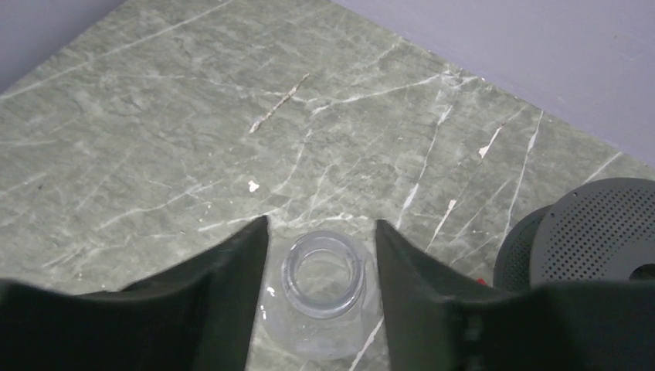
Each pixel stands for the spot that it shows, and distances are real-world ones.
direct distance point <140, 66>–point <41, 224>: 210 mm
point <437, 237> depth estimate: 331 mm
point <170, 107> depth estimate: 388 mm
